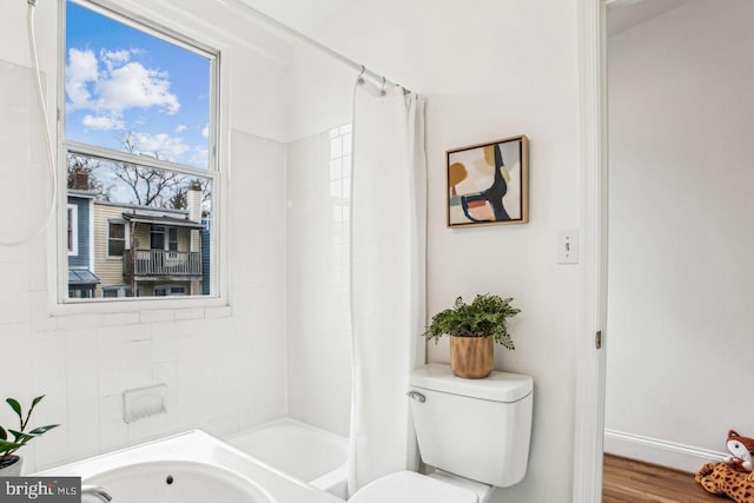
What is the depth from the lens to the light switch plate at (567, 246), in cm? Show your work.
Opposite edges: (567, 229), (567, 264)
Actual size parallel to the image plane ~ 12.6 cm
Size in the image = 264 - 229 = 35 px
Focal length ~ 450 px
Depth = focal length * actual size / size in the image = 450 * 12.6 / 35 = 162.0 cm
